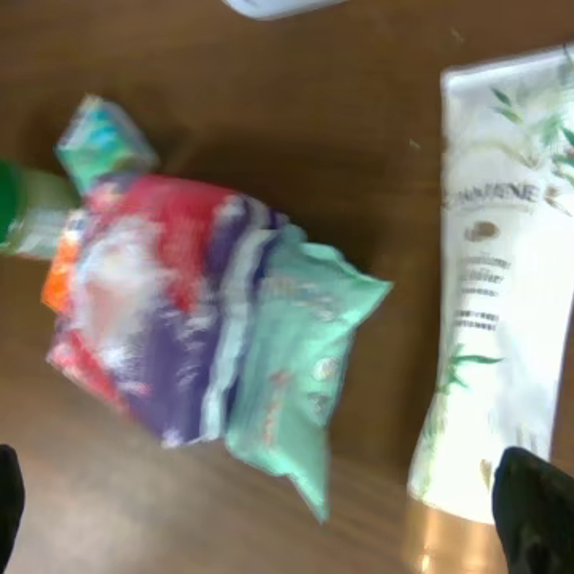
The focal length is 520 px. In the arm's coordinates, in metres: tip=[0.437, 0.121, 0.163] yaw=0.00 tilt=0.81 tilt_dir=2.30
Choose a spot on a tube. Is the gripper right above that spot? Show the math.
Tube: pixel (534, 104)
Going straight down, the gripper lands at: (437, 416)
Gap right in the image ~ 0.038 m
Gap up in the image ~ 0.120 m
Image right, in the arm's axes = (cos(yaw), sin(yaw)) = (cos(0.00), sin(0.00)) = (1.000, 0.000)
Image up, in the arm's axes = (-sin(yaw), cos(yaw)) = (0.000, 1.000)
Move = gap right * image right + gap up * image up = 0.038 * (1.000, 0.000) + 0.120 * (0.000, 1.000) = (0.038, 0.120) m
Target = tip + move = (0.437, 0.121) + (0.038, 0.120) = (0.475, 0.241) m
Length of the move = sqrt(0.038**2 + 0.120**2) = 0.126 m
Lined up (within 0.02 m)? 0.126 >= 0.02, so no
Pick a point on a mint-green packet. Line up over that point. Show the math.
Mint-green packet: pixel (318, 297)
Going straight down, the gripper lands at: (437, 416)
Gap right in the image ~ -0.052 m
Gap up in the image ~ 0.049 m
Image right, in the arm's axes = (cos(yaw), sin(yaw)) = (cos(0.00), sin(0.00)) = (1.000, 0.000)
Image up, in the arm's axes = (-sin(yaw), cos(yaw)) = (0.000, 1.000)
Move = gap right * image right + gap up * image up = -0.052 * (1.000, 0.000) + 0.049 * (0.000, 1.000) = (-0.052, 0.049) m
Target = tip + move = (0.437, 0.121) + (-0.052, 0.049) = (0.385, 0.170) m
Length of the move = sqrt((-0.052)**2 + 0.049**2) = 0.071 m
Lined up before the move (within 0.02 m)? 0.071 >= 0.02, so no
